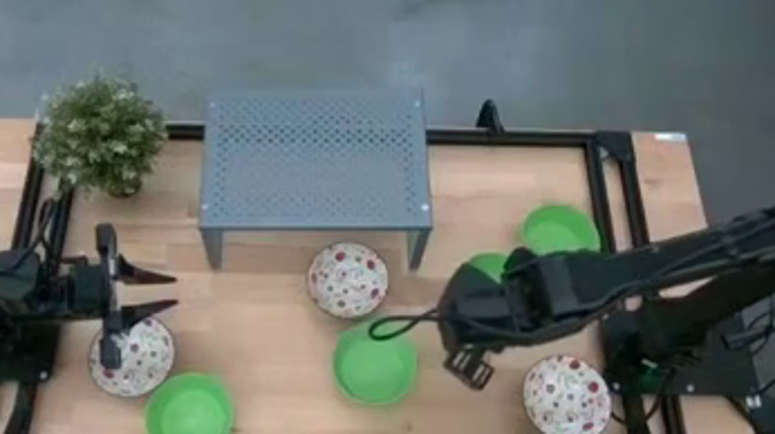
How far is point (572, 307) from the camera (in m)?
0.698
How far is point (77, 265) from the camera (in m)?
0.840
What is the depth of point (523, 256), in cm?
89.3
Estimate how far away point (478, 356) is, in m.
0.866
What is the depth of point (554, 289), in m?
0.711
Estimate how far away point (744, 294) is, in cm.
78.4
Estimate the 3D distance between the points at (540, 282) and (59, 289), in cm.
56.7
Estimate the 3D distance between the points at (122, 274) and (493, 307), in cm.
45.6
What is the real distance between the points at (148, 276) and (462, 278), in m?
0.396
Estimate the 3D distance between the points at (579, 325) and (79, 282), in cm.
55.2
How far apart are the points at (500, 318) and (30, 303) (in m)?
0.539
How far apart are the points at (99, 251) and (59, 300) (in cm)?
7.9
